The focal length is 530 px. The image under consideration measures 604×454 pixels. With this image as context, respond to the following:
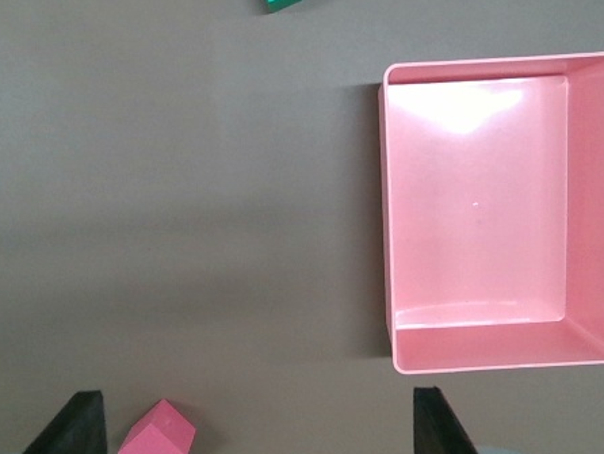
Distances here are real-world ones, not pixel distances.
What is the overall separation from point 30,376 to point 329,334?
38.9 centimetres

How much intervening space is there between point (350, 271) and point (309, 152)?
154mm

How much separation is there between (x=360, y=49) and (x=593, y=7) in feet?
0.886

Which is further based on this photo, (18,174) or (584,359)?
(18,174)

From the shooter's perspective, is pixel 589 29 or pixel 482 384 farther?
pixel 482 384

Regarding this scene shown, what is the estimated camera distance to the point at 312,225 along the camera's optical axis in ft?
2.092

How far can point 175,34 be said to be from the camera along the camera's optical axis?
598 millimetres

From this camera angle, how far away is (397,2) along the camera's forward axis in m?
0.590

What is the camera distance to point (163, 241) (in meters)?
0.642

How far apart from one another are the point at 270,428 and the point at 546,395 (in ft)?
1.164

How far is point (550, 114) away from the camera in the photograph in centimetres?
61.1

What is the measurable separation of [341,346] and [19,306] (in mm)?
409

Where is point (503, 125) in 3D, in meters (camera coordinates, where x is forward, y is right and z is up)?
(0.614, 0.236, 0.120)

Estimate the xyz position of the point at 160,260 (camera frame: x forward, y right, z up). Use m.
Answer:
(0.646, -0.175, -0.041)

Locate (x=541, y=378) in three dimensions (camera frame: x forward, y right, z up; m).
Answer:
(0.671, 0.302, -0.191)

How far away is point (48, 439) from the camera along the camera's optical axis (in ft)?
0.398

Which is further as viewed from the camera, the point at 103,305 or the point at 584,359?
the point at 103,305

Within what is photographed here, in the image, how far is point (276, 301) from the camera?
2.148 ft

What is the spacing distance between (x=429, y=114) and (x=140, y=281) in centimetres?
40.5

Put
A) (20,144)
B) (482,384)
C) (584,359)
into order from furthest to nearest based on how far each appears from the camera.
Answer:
(482,384) → (20,144) → (584,359)

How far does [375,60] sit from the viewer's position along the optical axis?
602 mm

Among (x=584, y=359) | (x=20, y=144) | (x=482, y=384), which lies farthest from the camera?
(x=482, y=384)

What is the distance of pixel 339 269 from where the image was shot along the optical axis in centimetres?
64.7
